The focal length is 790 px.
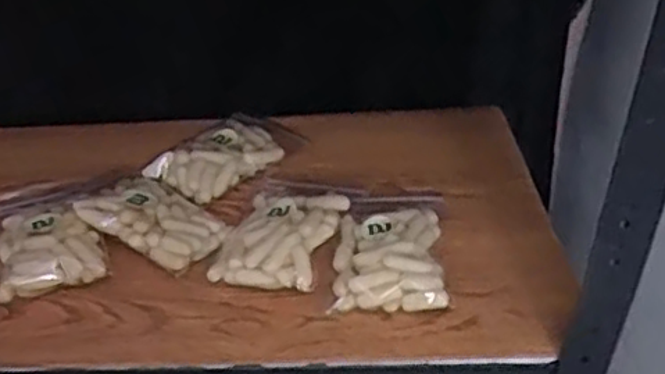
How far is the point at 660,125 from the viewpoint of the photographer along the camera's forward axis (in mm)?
450

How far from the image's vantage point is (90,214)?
0.618 metres

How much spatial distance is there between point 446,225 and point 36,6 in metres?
0.380

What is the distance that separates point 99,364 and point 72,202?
147mm

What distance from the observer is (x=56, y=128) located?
2.527ft

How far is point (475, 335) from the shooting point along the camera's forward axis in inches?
22.63

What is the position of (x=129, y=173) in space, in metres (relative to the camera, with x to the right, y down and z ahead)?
(-0.180, -0.012, 0.691)

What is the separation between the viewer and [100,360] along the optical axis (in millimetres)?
552

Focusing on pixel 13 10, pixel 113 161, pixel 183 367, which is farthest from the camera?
pixel 113 161

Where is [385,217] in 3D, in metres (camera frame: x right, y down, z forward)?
(0.040, 0.024, 0.632)

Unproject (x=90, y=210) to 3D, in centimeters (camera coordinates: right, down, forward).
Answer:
(-19.4, 1.9, 62.1)

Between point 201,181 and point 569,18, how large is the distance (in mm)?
442

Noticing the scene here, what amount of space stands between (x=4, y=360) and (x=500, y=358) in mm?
345

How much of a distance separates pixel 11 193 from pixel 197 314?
9.10 inches

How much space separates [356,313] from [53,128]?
384 mm

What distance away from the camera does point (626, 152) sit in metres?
0.462

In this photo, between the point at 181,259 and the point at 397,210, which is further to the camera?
the point at 397,210

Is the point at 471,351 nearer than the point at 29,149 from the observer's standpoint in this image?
Yes

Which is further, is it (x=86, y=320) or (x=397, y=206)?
(x=397, y=206)

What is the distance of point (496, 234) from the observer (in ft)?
2.179

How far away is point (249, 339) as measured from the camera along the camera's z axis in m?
0.568

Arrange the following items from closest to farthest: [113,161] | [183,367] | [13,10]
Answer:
[183,367], [13,10], [113,161]

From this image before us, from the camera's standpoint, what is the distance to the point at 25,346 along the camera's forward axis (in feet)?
1.816
